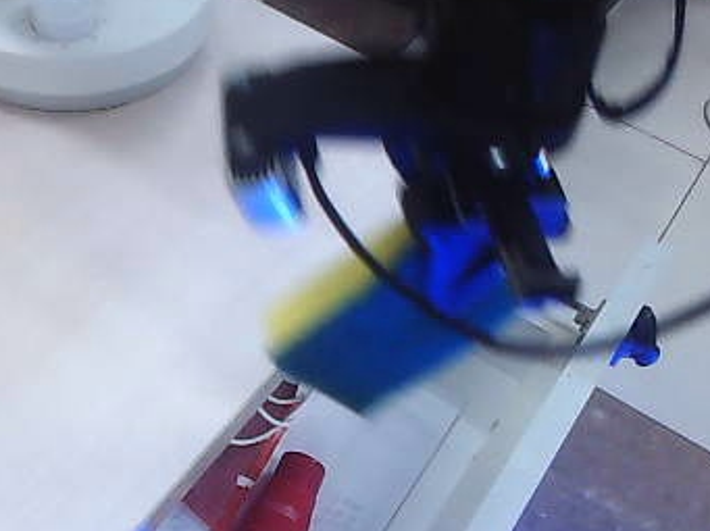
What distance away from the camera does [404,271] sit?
389 millimetres

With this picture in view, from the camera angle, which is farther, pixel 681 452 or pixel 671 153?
pixel 671 153

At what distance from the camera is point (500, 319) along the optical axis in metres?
0.411

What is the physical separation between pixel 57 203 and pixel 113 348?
0.113 meters

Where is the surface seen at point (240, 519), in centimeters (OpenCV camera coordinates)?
(-7.5, 16.7, 61.2)

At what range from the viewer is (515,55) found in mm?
316

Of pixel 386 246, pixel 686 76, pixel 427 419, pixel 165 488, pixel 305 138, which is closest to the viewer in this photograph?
pixel 305 138

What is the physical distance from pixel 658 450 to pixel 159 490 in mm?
1138

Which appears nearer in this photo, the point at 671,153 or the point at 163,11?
the point at 163,11

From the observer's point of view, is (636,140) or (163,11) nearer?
(163,11)

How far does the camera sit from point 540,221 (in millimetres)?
328

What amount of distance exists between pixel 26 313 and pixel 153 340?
0.236 feet

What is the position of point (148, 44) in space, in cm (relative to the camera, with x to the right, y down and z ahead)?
(-13.1, -14.0, 59.6)

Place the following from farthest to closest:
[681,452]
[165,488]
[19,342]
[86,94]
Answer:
[681,452] → [86,94] → [19,342] → [165,488]

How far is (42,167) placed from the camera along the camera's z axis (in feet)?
1.896

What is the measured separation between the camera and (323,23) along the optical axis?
199.7cm

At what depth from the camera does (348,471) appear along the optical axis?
0.662 metres

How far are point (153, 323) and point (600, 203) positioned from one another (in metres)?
1.358

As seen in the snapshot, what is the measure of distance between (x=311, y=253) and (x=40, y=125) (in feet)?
0.649

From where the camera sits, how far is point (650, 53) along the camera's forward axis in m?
2.041

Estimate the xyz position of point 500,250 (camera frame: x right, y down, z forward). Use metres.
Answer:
(0.050, -0.005, 0.329)

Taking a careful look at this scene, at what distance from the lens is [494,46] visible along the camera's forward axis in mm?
317

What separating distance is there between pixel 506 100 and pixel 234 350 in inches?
9.67
